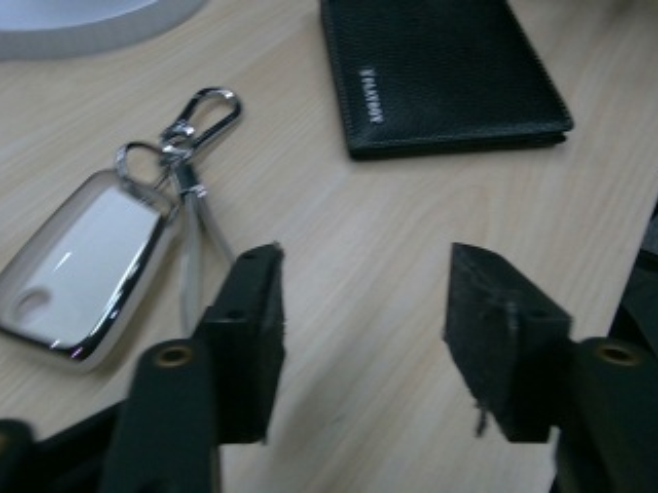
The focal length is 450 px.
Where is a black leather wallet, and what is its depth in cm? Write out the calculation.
Pixel: (445, 87)
Opposite edges: (336, 80), (541, 65)
Size in pixels = sqrt((541 - 336)**2 + (80 - 65)**2) = 206 px
Physical size ~ 9.6 cm
Distance = focal length * physical size / size in pixels = 450 * 9.6 / 206 = 21.0 cm
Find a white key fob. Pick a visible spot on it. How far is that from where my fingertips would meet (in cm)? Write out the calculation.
Where the fingertips would meet: pixel (369, 276), depth ~ 11.4 cm
White key fob: pixel (62, 296), depth ~ 13.7 cm
Forward = object depth - fingertip depth = 13.7 - 11.4 = 2.3 cm
Right of the fingertips ~ -9.3 cm
Down from the fingertips ~ 0.8 cm
Distance = sqrt(forward**2 + right**2 + down**2) = sqrt(2.3**2 + (-9.3)**2 + 0.8**2) = 9.6 cm
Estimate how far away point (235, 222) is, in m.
0.169
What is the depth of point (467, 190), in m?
0.182
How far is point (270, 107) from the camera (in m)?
0.206
